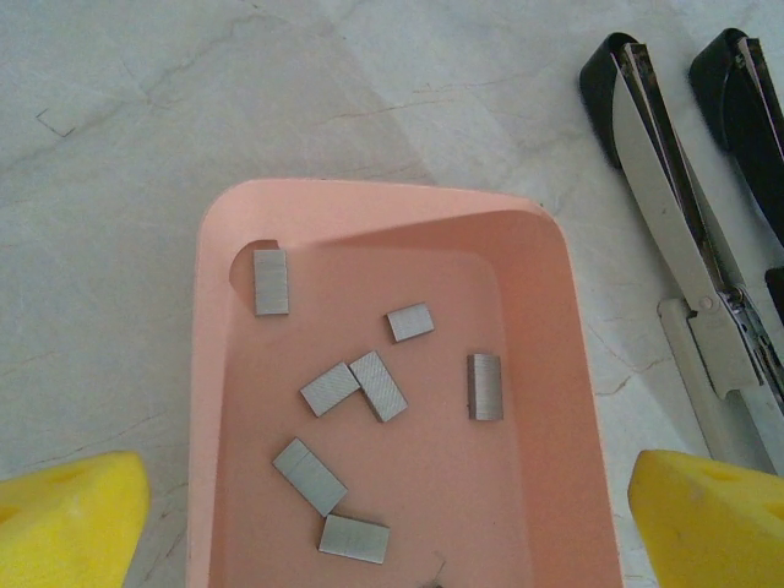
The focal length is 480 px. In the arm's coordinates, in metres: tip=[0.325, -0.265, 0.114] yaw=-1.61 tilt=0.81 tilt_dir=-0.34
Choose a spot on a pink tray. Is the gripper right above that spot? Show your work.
Pink tray: at (488, 505)
Spot straight below the gripper: (315, 464)
Gap right in the image ~ 0.070 m
Gap up in the image ~ -0.017 m
Image right, in the arm's axes = (cos(yaw), sin(yaw)) = (cos(-1.61), sin(-1.61)) = (-0.039, -0.999)
Image up, in the arm's axes = (-sin(yaw), cos(yaw)) = (0.999, -0.039)
Move = gap right * image right + gap up * image up = 0.070 * (-0.039, -0.999) + (-0.017) * (0.999, -0.039) = (-0.020, -0.069) m
Goal = tip + move = (0.325, -0.265) + (-0.020, -0.069) = (0.305, -0.334) m
Distance to move = sqrt((-0.020)**2 + (-0.069)**2) = 0.072 m
Lined up (within 0.02 m)? 0.072 >= 0.02, so no
